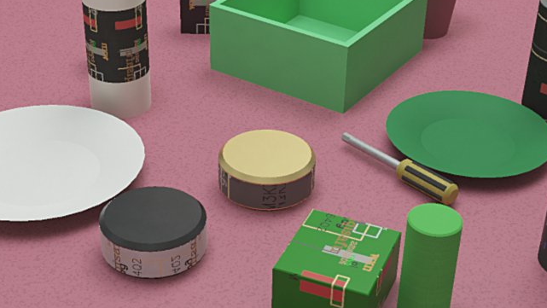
is the plate at (470, 133) further away than 200 cm from cam
Options: Yes | No
No

How far does the camera sit from the spot at (360, 298)?
Options: 70 cm | 118 cm | 200 cm
70 cm

Under 50 cm from the camera, the can at (153, 232)?
Options: Yes | No
No

How far from the camera would you say the spot at (107, 183) is?
Options: 155 cm | 500 cm | 87 cm | 279 cm
87 cm

